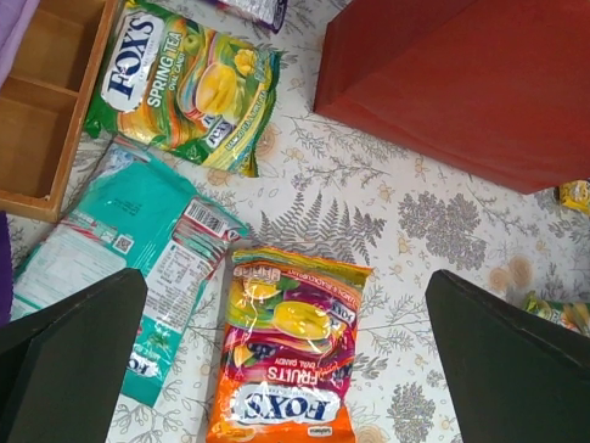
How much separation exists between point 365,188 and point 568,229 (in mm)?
327

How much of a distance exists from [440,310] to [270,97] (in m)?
0.334

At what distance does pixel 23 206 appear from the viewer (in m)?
0.320

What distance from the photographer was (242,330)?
15.54 inches

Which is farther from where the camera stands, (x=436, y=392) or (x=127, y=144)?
(x=436, y=392)

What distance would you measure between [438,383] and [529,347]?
0.445 meters

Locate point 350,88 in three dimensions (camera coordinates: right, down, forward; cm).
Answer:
(5.0, -11.9, 42.1)

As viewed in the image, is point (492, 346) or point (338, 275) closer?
point (492, 346)

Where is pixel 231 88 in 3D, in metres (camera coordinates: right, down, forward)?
(-0.055, -0.117, 0.415)

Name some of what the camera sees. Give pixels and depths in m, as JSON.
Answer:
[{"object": "wooden tray", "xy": [13, 102], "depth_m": 0.361}, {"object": "teal pouch", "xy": [129, 242], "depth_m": 0.364}]

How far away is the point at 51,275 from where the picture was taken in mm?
343

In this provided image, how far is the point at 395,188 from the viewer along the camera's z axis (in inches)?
20.31

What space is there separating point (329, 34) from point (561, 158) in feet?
0.885

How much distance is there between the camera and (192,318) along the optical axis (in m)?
0.397

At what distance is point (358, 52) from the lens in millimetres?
420

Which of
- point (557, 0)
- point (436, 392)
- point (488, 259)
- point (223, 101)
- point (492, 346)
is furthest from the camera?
point (488, 259)

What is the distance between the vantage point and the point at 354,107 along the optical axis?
45.0 centimetres

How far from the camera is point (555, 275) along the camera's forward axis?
1.978 ft
